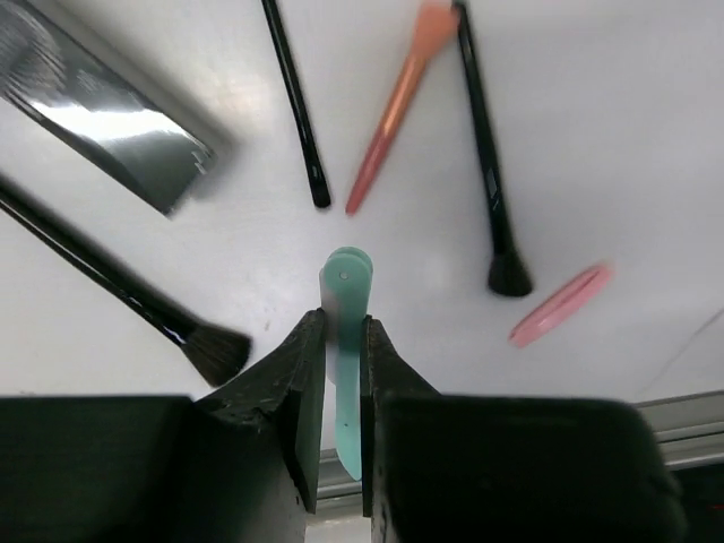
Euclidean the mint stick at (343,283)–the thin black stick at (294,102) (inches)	5.3
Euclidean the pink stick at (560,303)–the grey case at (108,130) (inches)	10.9
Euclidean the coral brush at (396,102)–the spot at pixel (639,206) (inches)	6.6
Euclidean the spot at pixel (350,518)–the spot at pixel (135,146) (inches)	12.1
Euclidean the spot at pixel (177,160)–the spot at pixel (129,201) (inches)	2.5
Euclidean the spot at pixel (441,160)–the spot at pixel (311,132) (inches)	2.9
